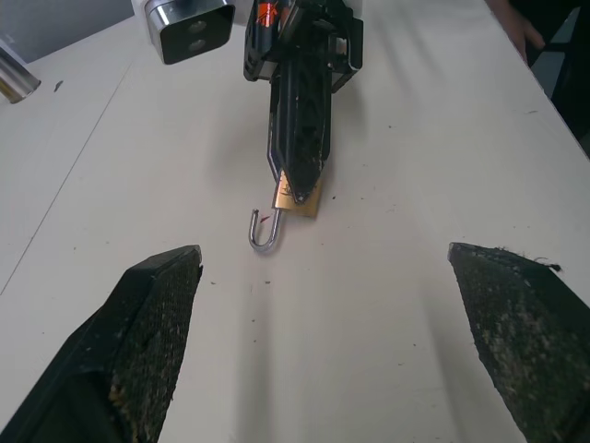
Depth reading at point (381,105)? approximately 22.0 cm
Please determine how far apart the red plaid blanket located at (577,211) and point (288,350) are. no red plaid blanket in view
Range to the padlock? approximately 18.9 cm
